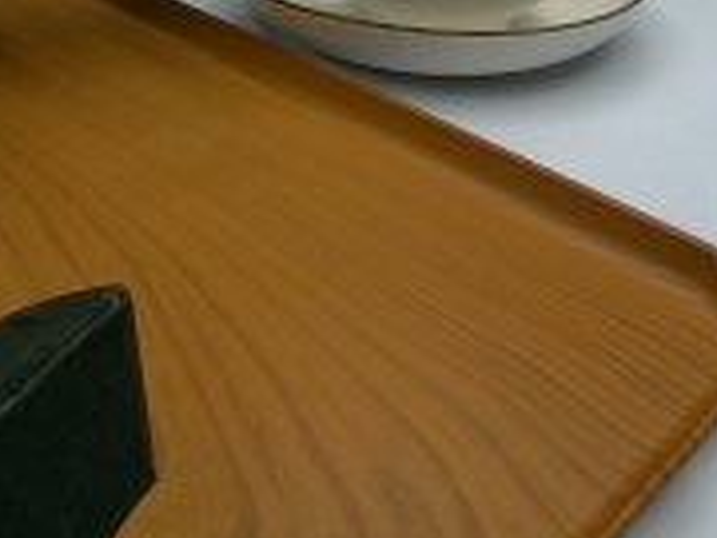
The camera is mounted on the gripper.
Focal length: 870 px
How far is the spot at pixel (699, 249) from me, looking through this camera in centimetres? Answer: 23.7cm
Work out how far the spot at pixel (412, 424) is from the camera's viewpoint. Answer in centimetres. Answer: 20.5cm
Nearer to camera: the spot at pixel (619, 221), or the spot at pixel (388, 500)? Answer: The spot at pixel (388, 500)
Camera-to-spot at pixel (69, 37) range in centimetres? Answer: 36.6cm
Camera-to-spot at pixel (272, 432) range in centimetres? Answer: 20.4cm
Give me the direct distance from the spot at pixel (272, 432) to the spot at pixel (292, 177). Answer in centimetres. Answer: 10.6cm
